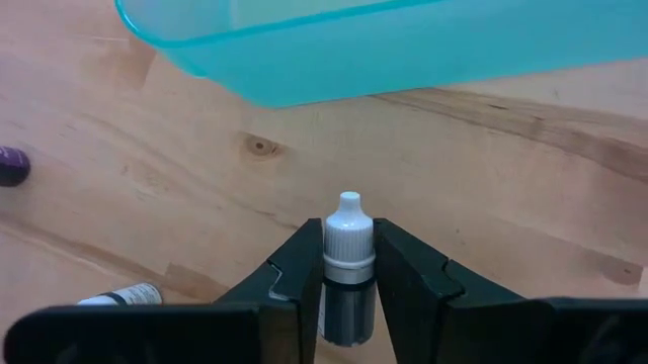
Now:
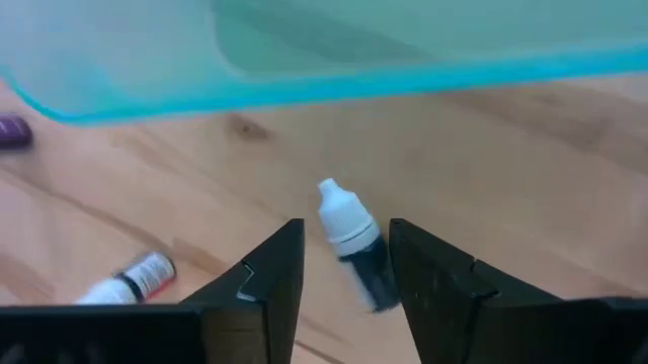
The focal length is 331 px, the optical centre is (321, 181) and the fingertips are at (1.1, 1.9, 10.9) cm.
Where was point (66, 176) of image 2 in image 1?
[56, 209]
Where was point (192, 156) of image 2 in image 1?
[204, 174]
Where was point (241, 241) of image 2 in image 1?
[246, 258]
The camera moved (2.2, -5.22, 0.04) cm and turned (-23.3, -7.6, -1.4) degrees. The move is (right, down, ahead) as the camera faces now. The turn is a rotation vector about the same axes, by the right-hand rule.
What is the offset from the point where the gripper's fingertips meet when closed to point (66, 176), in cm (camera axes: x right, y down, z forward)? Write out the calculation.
Match in image 1: (56, 209)
Lens distortion: small
Without the rotation = (56, 209) rotated by (23.3, 7.6, 1.4) degrees = (112, 68)
Disparity in y = 68 − 176 = -108 px
Pixels from centre = 68 − 181 = -113 px
Depth = (focal length × move down − pixels from centre × move ahead) / disparity = (331 × (-5.22) − (-113) × 0.04) / (-108) = (-1727.82 − (-4.52)) / (-108) = -1723.3 / (-108) = 16.0 cm
Right of the camera ≈ -12.5 cm
Down from the camera ≈ -0.2 cm
From the fingertips = (right, down, depth) − fingertips = (-12.5, -0.2, 16.0) − (1.1, 1.9, 10.9) = (-13.6, -2.1, 5.1) cm
Is that point where the fingertips would close? no
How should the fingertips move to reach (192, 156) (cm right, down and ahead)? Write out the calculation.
Match in image 1: (204, 174)
Lens distortion: small
Without the rotation = (204, 174) rotated by (23.3, 7.6, 1.4) degrees = (245, 30)
Disparity in y = 30 − 156 = -126 px
Pixels from centre = 30 − 181 = -151 px
Depth = (focal length × move down − pixels from centre × move ahead) / disparity = (331 × (-5.22) − (-151) × 0.04) / (-126) = (-1727.82 − (-6.04)) / (-126) = -1721.78 / (-126) = 13.7 cm
Right of the camera = (x − centre x) × depth / focal length = (192 − 321) × 13.7 / 331 = -5.3 cm
Down from the camera = (y − centre y) × depth / focal length = (156 − 181) × 13.7 / 331 = -1.0 cm
From the fingertips = (right, down, depth) − fingertips = (-5.3, -1.0, 13.7) − (1.1, 1.9, 10.9) = (-6.4, -2.9, 2.8) cm
Is that point where the fingertips would close? no
